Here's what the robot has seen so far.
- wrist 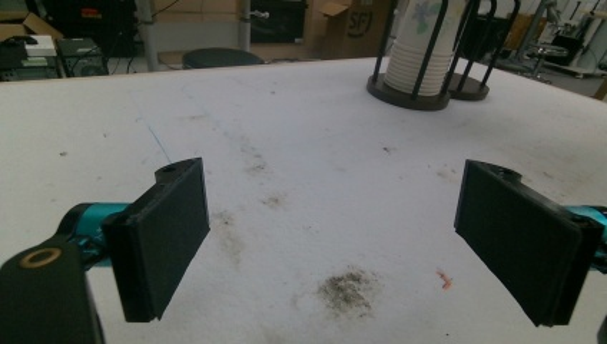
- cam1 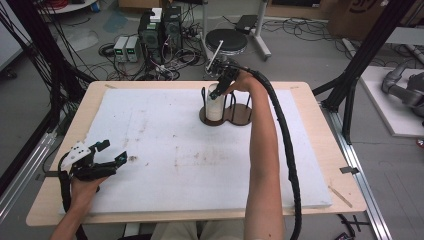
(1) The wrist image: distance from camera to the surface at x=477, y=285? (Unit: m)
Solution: 0.161 meters.
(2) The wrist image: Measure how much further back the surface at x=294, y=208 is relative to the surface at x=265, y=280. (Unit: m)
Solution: 0.046 meters.
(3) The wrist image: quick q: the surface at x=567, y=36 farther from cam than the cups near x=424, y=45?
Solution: Yes.
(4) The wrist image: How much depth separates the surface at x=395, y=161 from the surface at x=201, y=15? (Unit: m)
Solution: 1.485 meters.
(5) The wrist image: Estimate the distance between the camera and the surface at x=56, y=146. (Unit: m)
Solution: 0.220 meters.
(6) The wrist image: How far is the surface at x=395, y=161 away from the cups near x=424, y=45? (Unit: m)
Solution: 0.169 meters.
